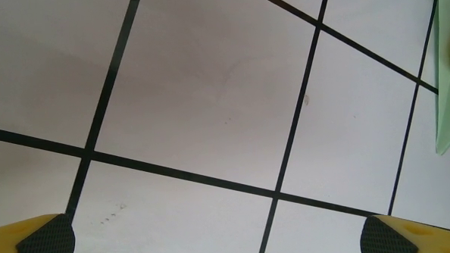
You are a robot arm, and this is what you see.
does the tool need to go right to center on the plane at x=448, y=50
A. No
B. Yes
B
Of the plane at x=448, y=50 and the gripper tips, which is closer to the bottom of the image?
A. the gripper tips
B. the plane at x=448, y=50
A
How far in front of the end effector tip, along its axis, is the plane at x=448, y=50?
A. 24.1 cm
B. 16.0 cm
B
